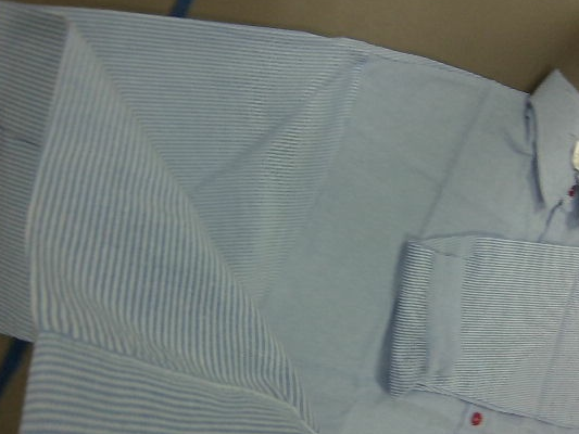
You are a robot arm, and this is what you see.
### Do you think the point at x=273, y=413 or the point at x=538, y=257 is closer to the camera?
point at x=273, y=413

### between the point at x=264, y=378 and the point at x=324, y=186 which is further from camera
point at x=324, y=186

### how far away is the point at x=447, y=175 from the point at x=273, y=413
(in centimetres) Leave out the unit.
27.1

### How far is the point at x=364, y=317 from the point at x=430, y=272 in centimetres? Leave out the unit.
6.5

### How much is the distance from the point at x=538, y=257 to the point at x=324, y=186 in centimetres? Leave out the unit.
21.0

### how far away is the point at x=447, y=175 from the camera in this shot
(in centimetres) Leave out the unit.
38.4

### Please report the distance between the lens and the point at x=364, y=317. (in centimetres) Leave out the unit.
36.4

### How far is the point at x=430, y=272 from me, looking through this camera in centimetres? Leave out the unit.
38.5

